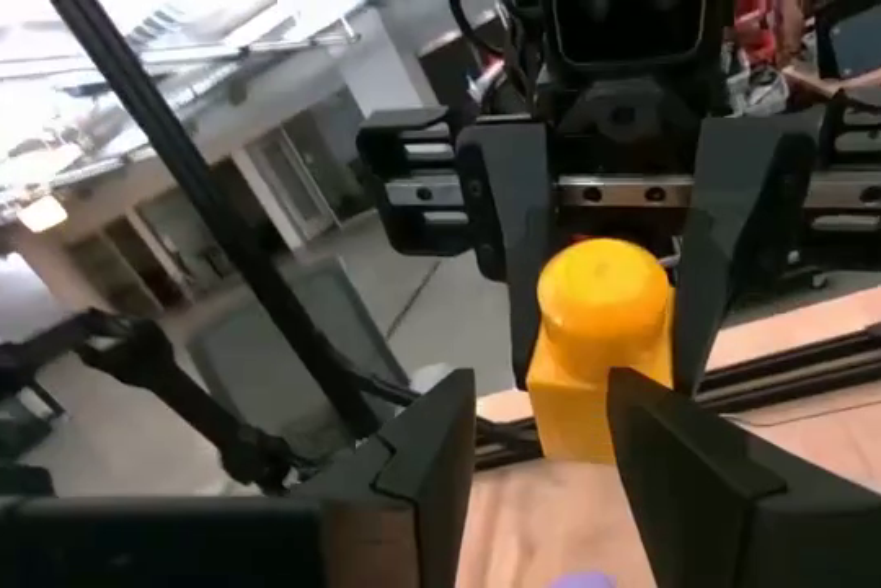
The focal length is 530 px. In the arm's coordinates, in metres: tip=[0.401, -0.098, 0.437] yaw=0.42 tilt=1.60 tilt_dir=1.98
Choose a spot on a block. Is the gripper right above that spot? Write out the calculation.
Block: pixel (571, 400)
Spot straight below the gripper: below the picture
Offset right in the picture: about 0.005 m
Offset up in the picture: about 0.003 m
Picture right, in the arm's axes = (cos(yaw), sin(yaw)) = (cos(0.42), sin(0.42)) = (0.913, 0.408)
Picture up, in the arm's axes = (-sin(yaw), cos(yaw)) = (-0.408, 0.913)
Move = offset right * picture right + offset up * picture up = 0.005 * (0.913, 0.408) + 0.003 * (-0.408, 0.913) = (0.003, 0.005) m
New position = tip + move = (0.401, -0.098) + (0.003, 0.005) = (0.404, -0.093) m
Distance to move = sqrt(0.003^2 + 0.005^2) = 0.006 m
Lined up (within 0.02 m)? 0.006 < 0.02, so yes
